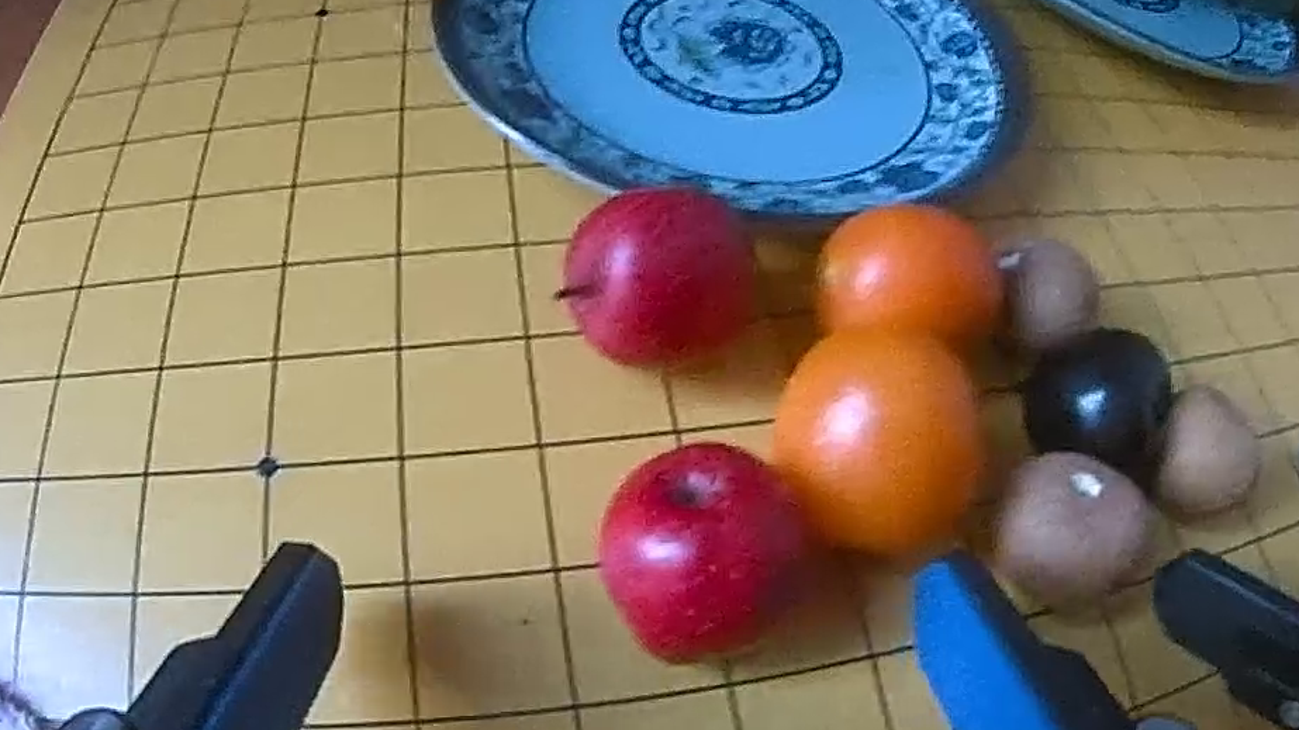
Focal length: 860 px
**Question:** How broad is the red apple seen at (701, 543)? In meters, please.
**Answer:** About 0.027 m

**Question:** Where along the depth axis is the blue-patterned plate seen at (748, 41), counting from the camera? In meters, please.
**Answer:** About 0.208 m

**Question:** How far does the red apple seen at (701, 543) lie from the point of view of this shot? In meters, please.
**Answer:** About 0.106 m

